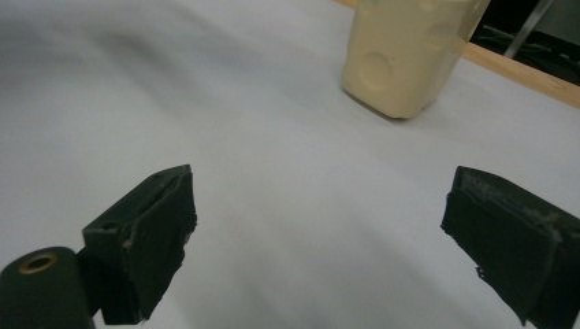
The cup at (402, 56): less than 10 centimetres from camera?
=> No.
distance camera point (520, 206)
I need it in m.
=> 0.065 metres.
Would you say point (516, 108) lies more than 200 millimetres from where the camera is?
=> Yes.
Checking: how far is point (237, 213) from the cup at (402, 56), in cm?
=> 16.9 centimetres.
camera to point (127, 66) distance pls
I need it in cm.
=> 30.7 centimetres.
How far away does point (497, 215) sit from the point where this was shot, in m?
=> 0.069 metres.
